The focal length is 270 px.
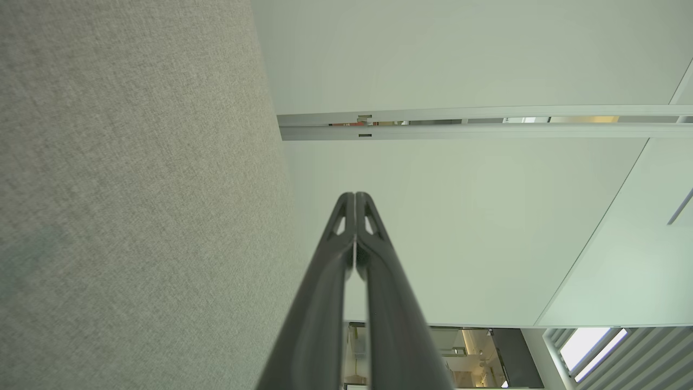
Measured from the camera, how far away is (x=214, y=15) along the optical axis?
0.764 feet

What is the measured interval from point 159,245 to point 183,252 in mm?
23

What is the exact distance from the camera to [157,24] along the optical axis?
0.560 feet

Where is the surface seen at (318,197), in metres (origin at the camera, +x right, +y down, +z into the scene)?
(-0.093, 0.041, 0.832)

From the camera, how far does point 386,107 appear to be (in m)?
0.66

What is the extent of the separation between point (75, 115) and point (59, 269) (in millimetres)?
74

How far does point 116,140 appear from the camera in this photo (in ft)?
0.47

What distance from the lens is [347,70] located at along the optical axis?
2.022 ft

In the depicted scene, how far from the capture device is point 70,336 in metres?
0.12

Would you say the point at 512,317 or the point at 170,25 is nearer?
the point at 170,25

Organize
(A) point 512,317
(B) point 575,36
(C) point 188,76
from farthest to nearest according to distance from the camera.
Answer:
(A) point 512,317 > (B) point 575,36 > (C) point 188,76

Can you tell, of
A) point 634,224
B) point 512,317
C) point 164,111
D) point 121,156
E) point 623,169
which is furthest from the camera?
point 512,317

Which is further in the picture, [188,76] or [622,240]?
[622,240]

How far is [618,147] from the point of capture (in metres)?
0.66

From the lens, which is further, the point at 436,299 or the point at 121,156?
the point at 436,299

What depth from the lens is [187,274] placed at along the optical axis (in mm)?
194

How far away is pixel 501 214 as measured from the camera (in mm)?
815

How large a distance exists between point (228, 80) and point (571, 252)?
3.661 ft

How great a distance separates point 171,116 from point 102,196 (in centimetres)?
7.2

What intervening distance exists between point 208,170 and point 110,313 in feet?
0.39

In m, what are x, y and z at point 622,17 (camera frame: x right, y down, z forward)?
(0.584, -0.355, 0.523)

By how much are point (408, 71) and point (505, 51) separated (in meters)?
0.21

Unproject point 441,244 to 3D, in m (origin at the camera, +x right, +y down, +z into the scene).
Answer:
(0.325, 0.209, 0.914)
